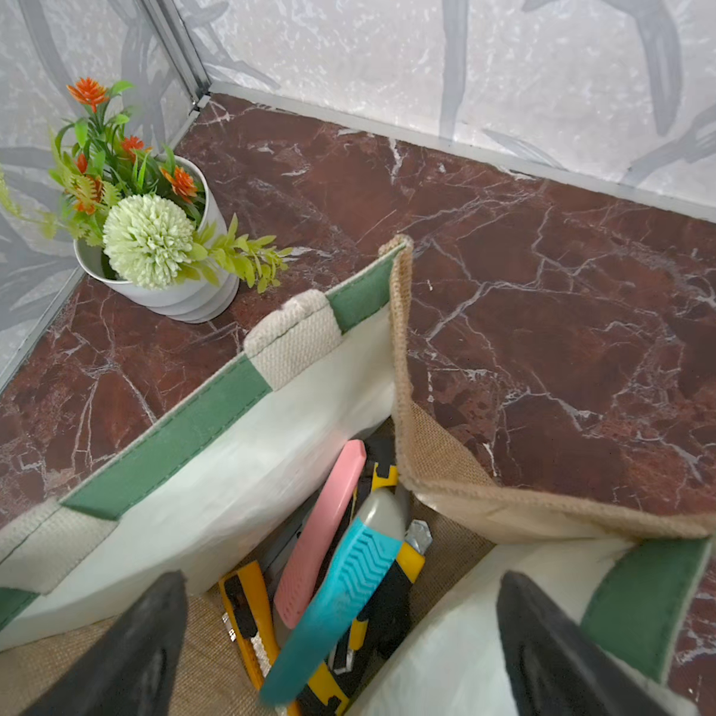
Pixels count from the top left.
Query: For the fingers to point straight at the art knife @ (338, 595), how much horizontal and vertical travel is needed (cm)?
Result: left by 0.1 cm / down by 12.9 cm
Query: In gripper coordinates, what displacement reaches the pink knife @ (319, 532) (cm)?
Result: left by 1.7 cm / down by 16.4 cm / forward by 16.2 cm
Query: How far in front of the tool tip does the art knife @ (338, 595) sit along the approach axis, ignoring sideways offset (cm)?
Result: 8.8 cm
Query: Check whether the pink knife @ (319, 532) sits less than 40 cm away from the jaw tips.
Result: yep
